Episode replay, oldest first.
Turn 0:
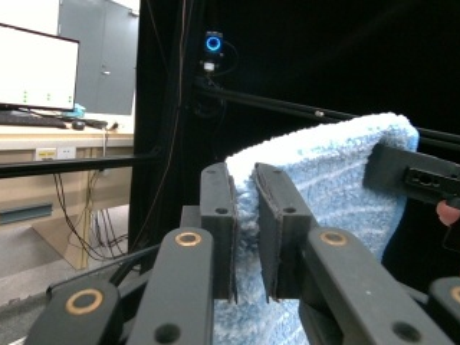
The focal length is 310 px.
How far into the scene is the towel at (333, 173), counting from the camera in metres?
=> 0.160 metres
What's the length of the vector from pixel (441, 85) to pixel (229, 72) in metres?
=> 0.743 metres
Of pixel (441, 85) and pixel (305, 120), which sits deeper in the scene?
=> pixel (305, 120)
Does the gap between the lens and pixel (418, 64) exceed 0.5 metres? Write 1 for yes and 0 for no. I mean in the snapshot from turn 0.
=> 1
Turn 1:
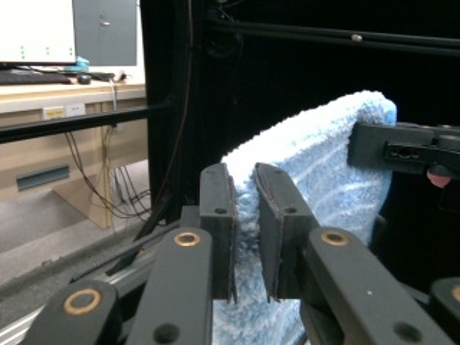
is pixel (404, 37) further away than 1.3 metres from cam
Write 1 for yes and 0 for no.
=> 0
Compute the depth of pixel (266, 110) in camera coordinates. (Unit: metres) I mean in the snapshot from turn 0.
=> 1.246 metres
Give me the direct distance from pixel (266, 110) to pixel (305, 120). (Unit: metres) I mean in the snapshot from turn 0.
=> 0.170 metres
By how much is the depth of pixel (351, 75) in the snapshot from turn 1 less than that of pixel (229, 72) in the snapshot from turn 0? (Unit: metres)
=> 0.309 metres
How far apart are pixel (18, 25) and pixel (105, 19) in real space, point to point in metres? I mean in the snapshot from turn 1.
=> 3.193 metres
